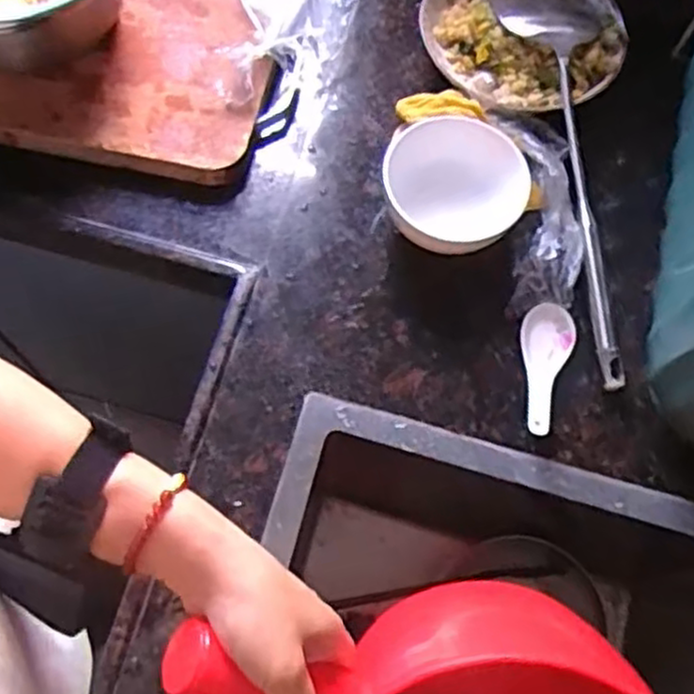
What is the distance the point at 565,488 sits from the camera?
21.49 inches

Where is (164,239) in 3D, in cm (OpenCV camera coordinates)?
(-15.2, -9.0, 59.2)

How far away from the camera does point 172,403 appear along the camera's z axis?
0.69 metres

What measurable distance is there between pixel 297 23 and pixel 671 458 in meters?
0.48

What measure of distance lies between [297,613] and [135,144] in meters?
0.41

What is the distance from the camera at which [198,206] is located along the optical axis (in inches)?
23.63

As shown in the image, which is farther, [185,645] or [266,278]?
[266,278]

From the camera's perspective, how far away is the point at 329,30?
656mm

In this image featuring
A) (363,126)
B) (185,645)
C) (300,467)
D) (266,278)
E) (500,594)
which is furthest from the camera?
(363,126)

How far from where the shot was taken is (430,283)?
0.67 metres

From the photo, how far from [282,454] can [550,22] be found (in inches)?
17.45

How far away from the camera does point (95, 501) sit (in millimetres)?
345

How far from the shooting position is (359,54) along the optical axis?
0.68 metres

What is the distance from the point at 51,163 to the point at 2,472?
35.9 cm

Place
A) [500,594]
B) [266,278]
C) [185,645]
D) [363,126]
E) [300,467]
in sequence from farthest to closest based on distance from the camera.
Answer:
1. [363,126]
2. [266,278]
3. [300,467]
4. [500,594]
5. [185,645]

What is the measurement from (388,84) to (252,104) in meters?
0.14

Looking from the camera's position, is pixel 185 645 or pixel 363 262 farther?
pixel 363 262

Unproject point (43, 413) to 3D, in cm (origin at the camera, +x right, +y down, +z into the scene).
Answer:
(-15.3, 3.3, 35.7)

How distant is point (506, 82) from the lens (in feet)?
2.13

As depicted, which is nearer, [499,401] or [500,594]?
[500,594]

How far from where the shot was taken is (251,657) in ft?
1.10

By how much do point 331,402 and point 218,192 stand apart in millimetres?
208

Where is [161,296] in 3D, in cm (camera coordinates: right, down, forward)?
(-17.1, -4.7, 65.6)
